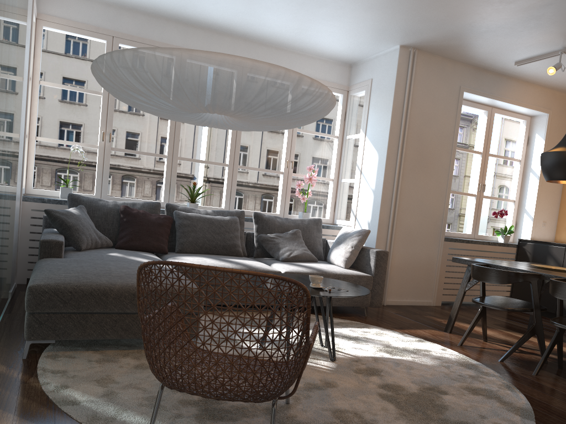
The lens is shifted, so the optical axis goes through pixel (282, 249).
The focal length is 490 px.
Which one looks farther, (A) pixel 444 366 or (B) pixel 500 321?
(B) pixel 500 321

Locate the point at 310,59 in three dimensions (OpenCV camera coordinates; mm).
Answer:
(331, -2239, 5788)

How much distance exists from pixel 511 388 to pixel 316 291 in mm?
1325

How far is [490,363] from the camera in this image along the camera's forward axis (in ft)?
11.5

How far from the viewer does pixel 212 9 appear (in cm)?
473

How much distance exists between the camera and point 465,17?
4.31 metres

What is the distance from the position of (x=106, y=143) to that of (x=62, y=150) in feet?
188

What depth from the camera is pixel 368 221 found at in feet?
17.9

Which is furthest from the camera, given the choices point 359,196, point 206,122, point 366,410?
point 359,196

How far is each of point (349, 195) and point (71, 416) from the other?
49701 millimetres

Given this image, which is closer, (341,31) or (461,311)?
(341,31)

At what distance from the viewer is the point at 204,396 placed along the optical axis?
1.83m

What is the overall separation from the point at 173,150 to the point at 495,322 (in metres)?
3.87

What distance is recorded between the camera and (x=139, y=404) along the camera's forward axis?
2.17 metres

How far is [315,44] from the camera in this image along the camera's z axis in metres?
5.41

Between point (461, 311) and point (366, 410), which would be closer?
point (366, 410)

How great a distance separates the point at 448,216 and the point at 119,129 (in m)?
39.8

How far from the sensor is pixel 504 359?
358 centimetres

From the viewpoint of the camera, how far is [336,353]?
3312 millimetres

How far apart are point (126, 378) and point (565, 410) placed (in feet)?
7.81

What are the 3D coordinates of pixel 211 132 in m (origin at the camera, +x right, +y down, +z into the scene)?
(-8.04, -13.10, 54.89)

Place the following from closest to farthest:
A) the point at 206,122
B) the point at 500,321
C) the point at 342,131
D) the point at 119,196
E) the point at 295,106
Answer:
the point at 295,106 → the point at 206,122 → the point at 500,321 → the point at 342,131 → the point at 119,196

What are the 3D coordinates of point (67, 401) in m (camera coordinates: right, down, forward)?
(-0.94, 0.67, 2.13)
